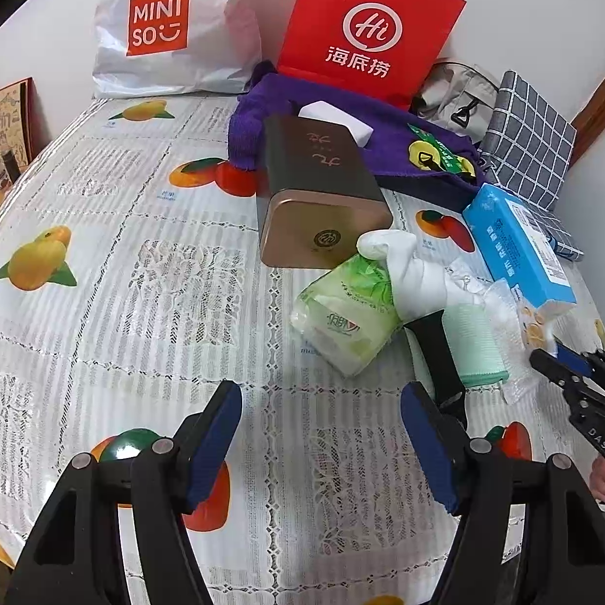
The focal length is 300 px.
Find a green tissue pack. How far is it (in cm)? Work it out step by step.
Location: (346, 312)
Edge pixels: (321, 276), (386, 344)
Size in the image = √((386 − 321)² + (344 − 276)²) = 94 px
Physical size ≈ 5.6 cm
Distance = focal length × physical size / size in the image = 300 × 5.6 / 94 = 17.9 cm
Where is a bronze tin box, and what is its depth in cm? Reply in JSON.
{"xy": [322, 190], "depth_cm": 17.1}
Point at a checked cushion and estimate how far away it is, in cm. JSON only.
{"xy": [531, 136], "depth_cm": 36.8}
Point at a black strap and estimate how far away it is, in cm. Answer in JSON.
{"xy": [439, 356], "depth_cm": 18.7}
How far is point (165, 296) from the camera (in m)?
0.172
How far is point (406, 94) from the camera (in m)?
0.378
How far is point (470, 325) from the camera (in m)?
0.195
